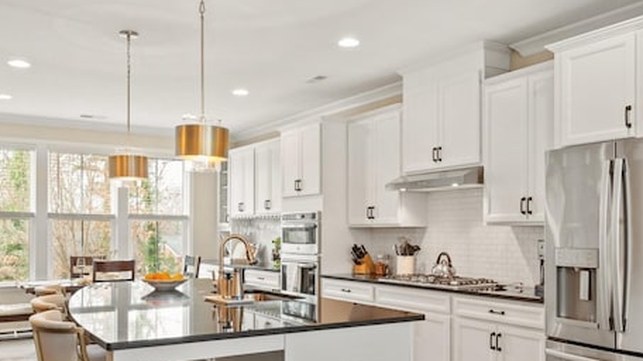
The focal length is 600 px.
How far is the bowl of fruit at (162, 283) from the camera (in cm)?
408.2
